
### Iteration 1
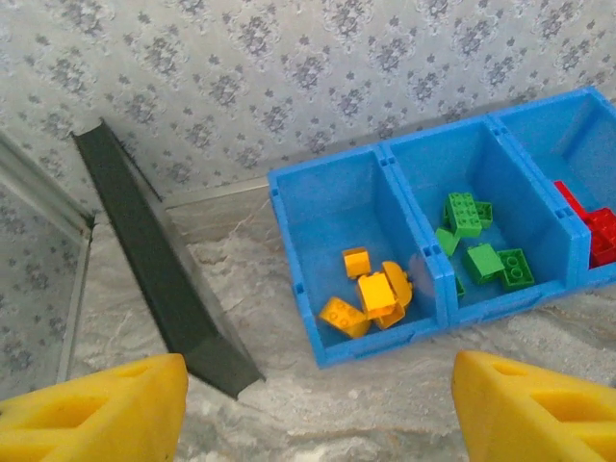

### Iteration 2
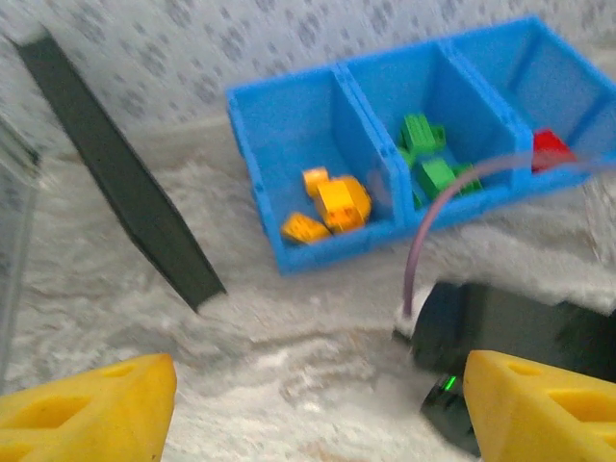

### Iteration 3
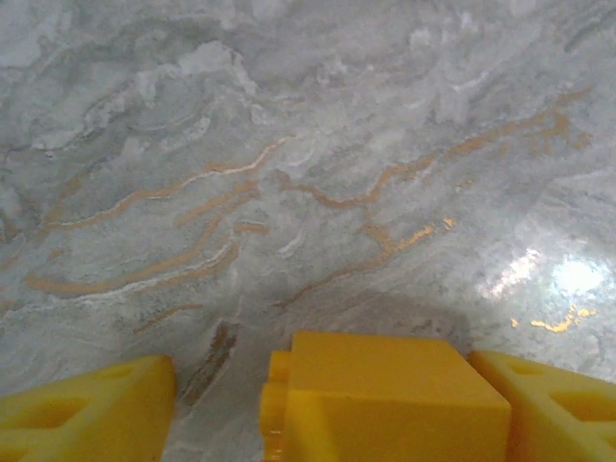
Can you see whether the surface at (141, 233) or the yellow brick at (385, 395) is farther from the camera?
surface at (141, 233)
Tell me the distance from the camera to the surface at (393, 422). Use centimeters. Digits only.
6.3
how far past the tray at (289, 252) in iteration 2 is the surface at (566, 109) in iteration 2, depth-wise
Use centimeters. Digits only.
10.5
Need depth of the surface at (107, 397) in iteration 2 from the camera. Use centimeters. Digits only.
6.8
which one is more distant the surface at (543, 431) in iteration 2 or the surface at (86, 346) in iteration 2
surface at (86, 346) in iteration 2
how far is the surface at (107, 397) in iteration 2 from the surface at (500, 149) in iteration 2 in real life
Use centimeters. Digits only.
48.2
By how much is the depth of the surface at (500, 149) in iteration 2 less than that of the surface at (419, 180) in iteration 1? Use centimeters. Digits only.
11.1
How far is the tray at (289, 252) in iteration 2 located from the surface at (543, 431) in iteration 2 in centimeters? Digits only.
36.2
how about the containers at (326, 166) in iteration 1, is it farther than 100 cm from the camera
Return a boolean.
False
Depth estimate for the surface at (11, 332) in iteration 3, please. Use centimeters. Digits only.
9.3
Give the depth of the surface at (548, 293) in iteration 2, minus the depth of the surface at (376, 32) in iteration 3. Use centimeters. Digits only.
35.2
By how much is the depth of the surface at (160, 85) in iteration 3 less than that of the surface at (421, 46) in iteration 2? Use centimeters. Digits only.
42.2
